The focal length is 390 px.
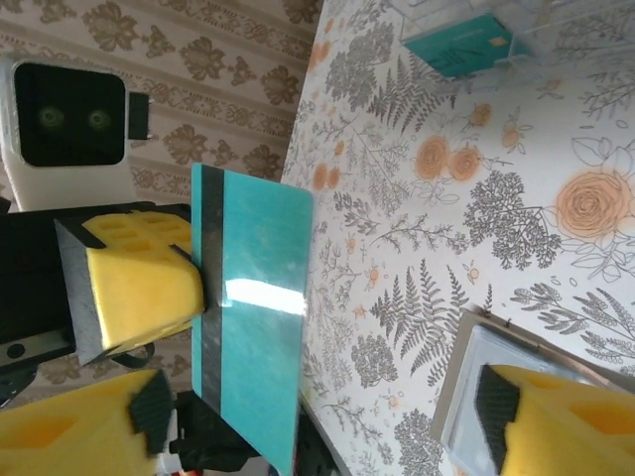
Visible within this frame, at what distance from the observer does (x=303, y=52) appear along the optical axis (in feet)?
2.272

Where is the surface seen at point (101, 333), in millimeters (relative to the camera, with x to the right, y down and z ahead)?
(-73, 32, 127)

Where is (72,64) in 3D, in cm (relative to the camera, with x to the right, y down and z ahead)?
(-10.2, -7.1, 15.8)

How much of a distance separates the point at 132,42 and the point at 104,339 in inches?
23.52

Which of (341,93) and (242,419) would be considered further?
(341,93)

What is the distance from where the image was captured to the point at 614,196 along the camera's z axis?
216 millimetres

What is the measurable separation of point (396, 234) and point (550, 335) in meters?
0.170

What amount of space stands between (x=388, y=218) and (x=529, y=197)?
0.497ft

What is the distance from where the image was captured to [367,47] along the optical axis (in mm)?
477

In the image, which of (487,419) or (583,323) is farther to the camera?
(583,323)

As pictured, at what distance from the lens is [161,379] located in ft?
0.291

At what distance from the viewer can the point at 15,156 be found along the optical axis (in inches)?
5.96

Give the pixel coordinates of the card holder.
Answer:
[481, 365]

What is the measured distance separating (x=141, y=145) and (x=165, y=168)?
0.165ft

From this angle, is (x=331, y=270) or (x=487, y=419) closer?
(x=487, y=419)

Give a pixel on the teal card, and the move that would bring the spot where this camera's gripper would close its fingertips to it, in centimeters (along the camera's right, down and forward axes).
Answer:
[254,297], offset (-1.9, -1.9, 1.3)

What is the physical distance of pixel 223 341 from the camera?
0.120 metres

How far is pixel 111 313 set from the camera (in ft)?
0.412

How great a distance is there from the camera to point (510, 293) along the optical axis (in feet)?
0.866
